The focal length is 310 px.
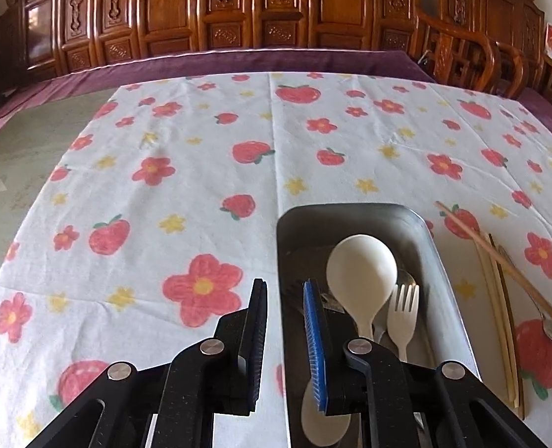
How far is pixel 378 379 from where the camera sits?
65 millimetres

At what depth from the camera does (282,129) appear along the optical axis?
0.416 m

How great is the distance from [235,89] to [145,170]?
0.253 metres

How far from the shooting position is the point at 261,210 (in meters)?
0.310

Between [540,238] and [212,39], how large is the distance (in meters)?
1.234

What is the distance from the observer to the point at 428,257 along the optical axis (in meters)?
0.218

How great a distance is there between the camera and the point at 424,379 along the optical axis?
0.228 ft

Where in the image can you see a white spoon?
(361, 272)

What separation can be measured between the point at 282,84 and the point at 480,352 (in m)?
0.521

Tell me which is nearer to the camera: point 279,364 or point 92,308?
point 279,364

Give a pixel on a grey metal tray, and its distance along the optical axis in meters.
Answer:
(434, 260), 0.209 meters

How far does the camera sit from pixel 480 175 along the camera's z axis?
14.04 inches

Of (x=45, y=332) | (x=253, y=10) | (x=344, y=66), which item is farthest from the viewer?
(x=253, y=10)

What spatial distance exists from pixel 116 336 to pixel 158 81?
53.9cm

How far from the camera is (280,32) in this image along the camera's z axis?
1.037 meters

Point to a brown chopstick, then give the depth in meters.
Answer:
(478, 240), 0.275 meters

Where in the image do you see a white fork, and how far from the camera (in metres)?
(403,312), 0.216 metres

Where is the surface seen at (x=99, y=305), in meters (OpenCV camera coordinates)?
(-0.157, 0.074, 0.233)

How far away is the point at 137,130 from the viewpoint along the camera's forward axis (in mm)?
425

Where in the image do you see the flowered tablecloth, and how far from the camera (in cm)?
(198, 183), 33.9 cm

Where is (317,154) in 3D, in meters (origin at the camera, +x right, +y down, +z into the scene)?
(0.052, -0.089, 0.377)

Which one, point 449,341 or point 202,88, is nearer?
point 449,341
